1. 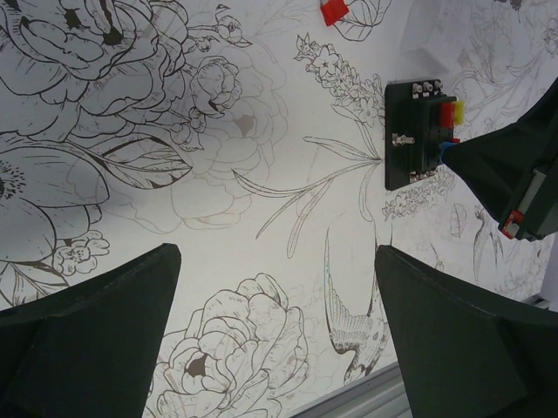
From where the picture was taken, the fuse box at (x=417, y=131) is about 270mm away.
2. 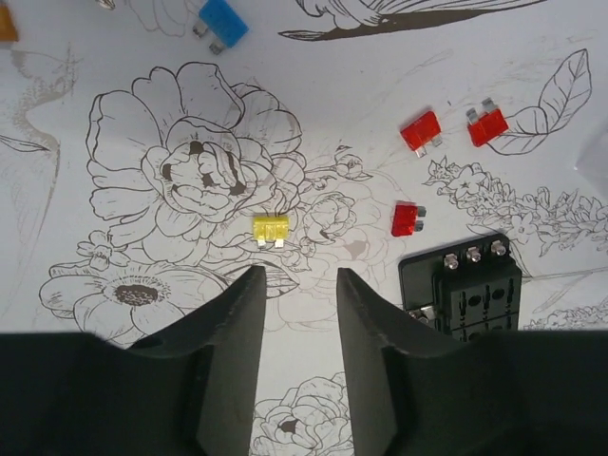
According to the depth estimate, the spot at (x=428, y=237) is 224mm from the camera.
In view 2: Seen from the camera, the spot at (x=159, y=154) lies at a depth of 181mm.
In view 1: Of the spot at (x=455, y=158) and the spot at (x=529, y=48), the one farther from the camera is the spot at (x=529, y=48).
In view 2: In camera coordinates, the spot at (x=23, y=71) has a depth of 158mm.
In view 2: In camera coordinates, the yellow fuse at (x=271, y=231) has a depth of 204mm.
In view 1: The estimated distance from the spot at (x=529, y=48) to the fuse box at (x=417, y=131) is 247mm.
